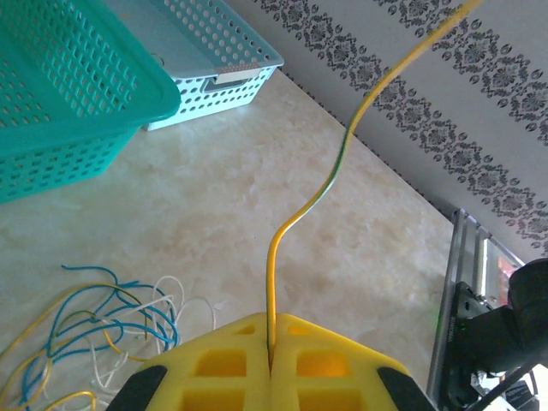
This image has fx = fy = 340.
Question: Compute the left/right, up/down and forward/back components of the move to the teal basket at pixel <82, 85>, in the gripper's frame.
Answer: 17.0 centimetres to the left / 4.0 centimetres up / 24.8 centimetres forward

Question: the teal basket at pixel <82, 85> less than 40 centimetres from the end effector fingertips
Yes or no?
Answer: yes

